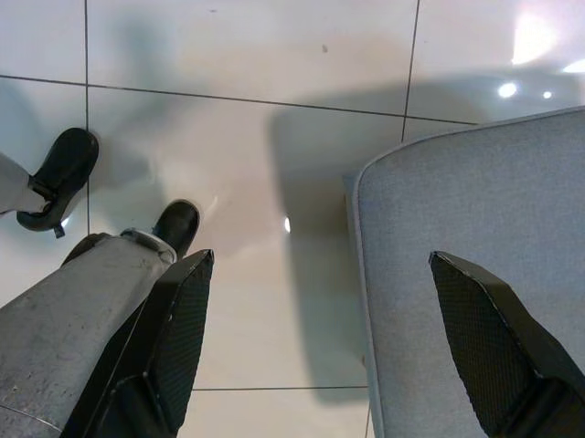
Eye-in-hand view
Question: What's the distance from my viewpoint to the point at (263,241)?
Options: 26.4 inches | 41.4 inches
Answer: 26.4 inches

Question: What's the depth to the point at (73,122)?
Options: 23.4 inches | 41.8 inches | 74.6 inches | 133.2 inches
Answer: 23.4 inches

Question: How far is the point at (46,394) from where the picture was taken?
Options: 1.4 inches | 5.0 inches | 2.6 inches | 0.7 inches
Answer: 5.0 inches

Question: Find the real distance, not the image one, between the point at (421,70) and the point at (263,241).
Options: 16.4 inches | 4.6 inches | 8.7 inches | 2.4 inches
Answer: 16.4 inches

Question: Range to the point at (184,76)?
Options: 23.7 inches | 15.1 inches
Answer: 23.7 inches

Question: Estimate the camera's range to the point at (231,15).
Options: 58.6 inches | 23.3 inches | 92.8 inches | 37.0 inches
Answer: 23.3 inches

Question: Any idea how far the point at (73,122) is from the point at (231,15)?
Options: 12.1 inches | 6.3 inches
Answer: 12.1 inches

